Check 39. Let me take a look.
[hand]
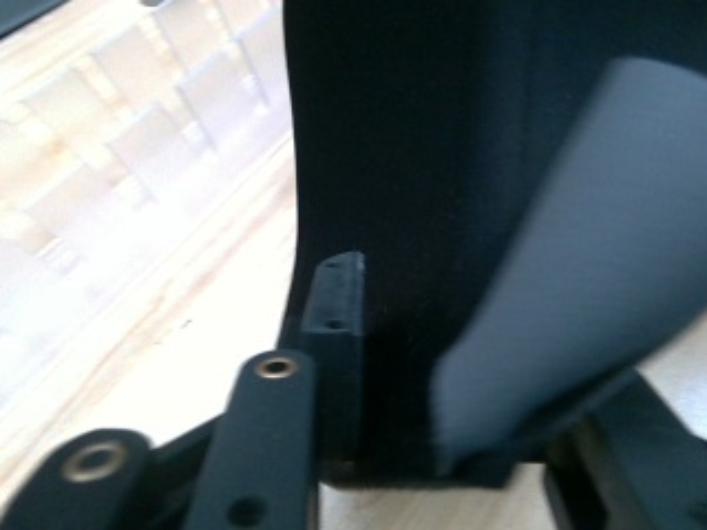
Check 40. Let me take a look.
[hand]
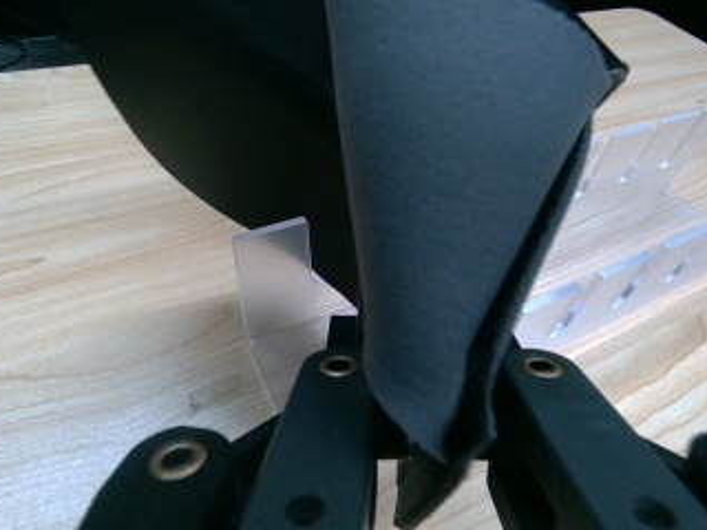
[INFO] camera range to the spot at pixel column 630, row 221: 13.2 inches
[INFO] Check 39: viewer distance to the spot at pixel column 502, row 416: 2.8 inches
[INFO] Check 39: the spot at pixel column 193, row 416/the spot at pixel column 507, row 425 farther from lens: the spot at pixel column 193, row 416
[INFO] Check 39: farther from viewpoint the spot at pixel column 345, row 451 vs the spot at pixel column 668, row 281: the spot at pixel column 345, row 451
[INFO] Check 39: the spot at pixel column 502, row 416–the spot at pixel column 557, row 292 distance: 0.8 inches
